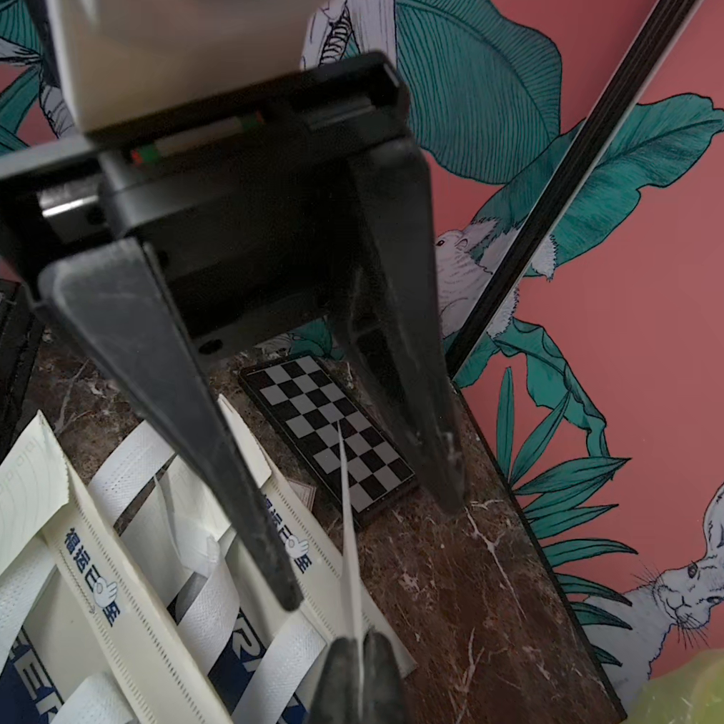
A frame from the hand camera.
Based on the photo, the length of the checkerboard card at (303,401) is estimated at ten inches.
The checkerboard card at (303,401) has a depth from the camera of twenty-eight inches.
